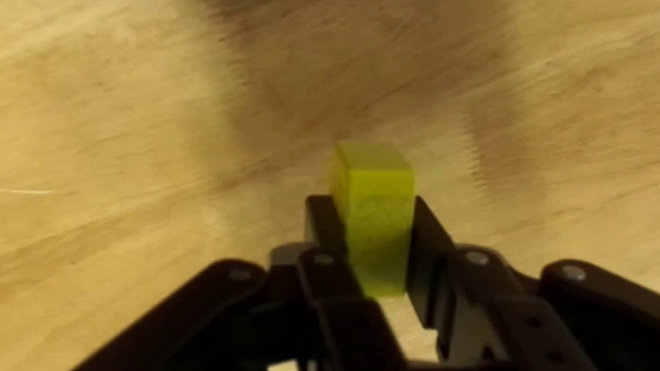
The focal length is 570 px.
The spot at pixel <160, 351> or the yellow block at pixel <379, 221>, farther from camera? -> the yellow block at pixel <379, 221>
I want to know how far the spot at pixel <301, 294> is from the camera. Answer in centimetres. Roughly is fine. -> 12cm
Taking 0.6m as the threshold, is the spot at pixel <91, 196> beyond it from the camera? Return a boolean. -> false
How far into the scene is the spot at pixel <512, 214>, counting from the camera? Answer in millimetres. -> 266mm
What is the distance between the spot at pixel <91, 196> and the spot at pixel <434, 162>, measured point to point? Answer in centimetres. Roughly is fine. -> 15cm
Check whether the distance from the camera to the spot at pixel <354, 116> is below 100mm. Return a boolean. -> false
